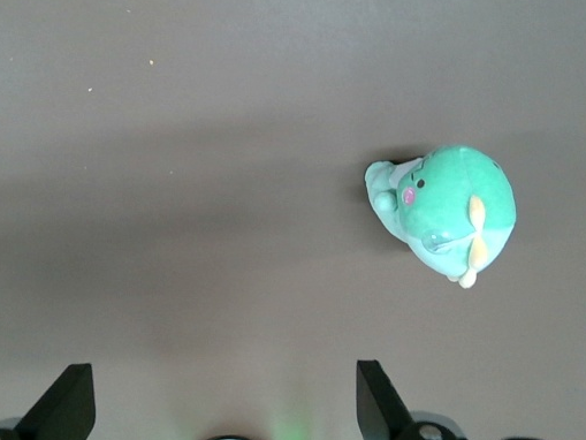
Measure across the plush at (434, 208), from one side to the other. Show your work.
Real span: about 10.6 cm
Edges: (406, 243), (482, 153)
Apparent span = sqrt((482 - 406)^2 + (243 - 153)^2) = 118 px
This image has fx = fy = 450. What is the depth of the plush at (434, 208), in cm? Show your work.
Distance = focal length * real span / apparent span = 450 * 10.6 / 118 = 40.4 cm
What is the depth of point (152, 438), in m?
0.70
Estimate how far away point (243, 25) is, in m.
0.51
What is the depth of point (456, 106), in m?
0.52
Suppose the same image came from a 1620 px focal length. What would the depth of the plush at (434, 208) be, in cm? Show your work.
Distance = focal length * real span / apparent span = 1620 * 10.6 / 118 = 145.5 cm
